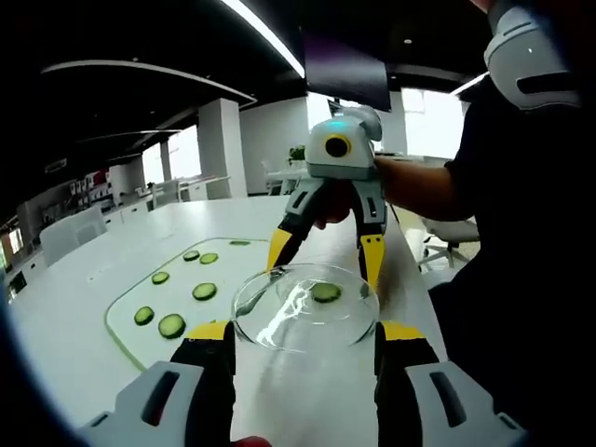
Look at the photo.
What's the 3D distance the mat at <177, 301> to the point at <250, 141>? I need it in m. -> 5.51 m or so.
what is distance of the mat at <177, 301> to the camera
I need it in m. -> Looks like 0.19 m.
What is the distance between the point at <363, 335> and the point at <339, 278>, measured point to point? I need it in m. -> roughly 0.06 m
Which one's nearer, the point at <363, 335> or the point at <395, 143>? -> It looks like the point at <363, 335> is nearer.
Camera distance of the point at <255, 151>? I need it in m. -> It's 4.99 m away.
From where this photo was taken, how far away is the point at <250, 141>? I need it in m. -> It's 4.93 m away.
